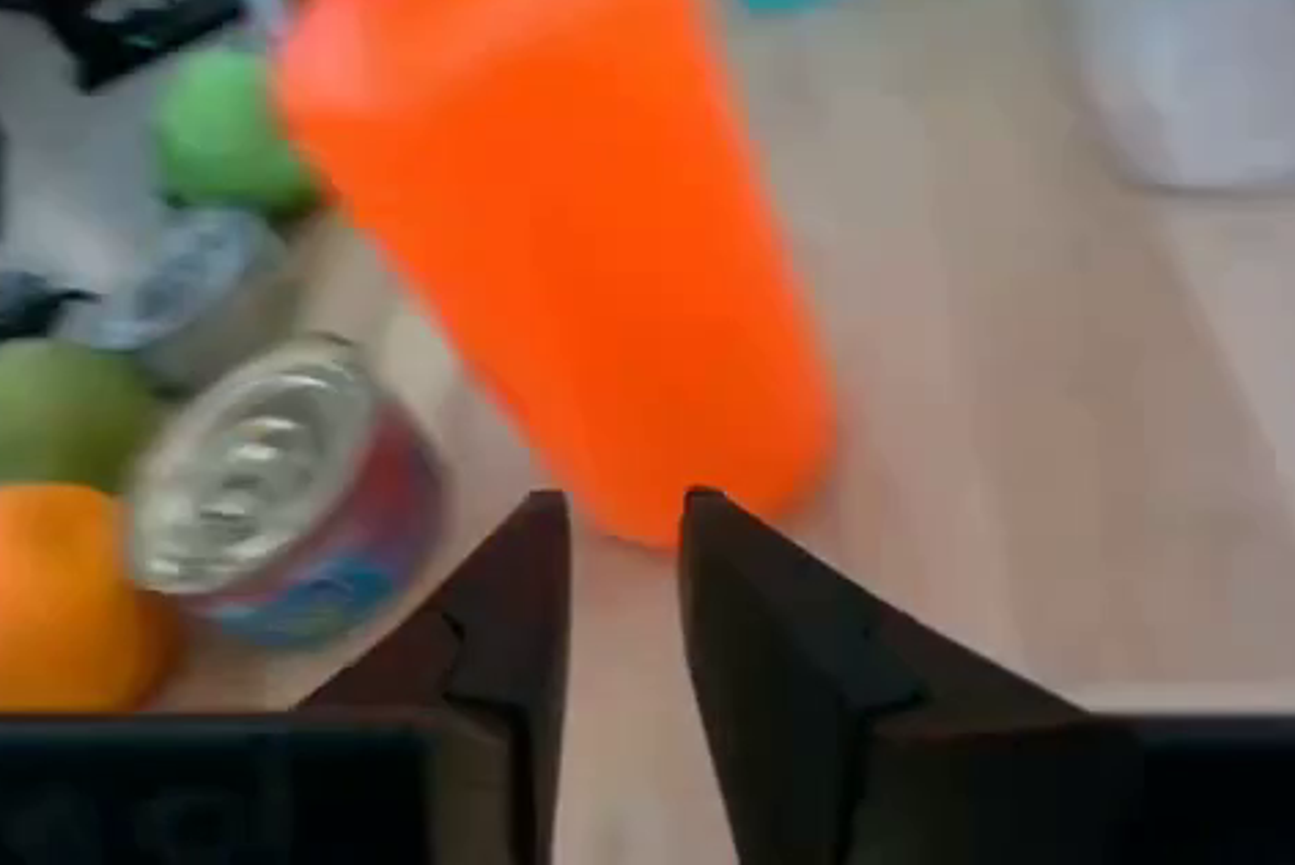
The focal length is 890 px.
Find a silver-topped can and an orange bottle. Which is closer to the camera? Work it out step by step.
Silver-topped can: at (289, 479), depth: about 23.8 cm
Orange bottle: at (503, 81), depth: about 13.3 cm
Compare the depths: 13.3 < 23.8
Closer to the camera: orange bottle
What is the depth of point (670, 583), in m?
0.213
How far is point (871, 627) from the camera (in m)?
0.069
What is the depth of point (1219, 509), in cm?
16.9
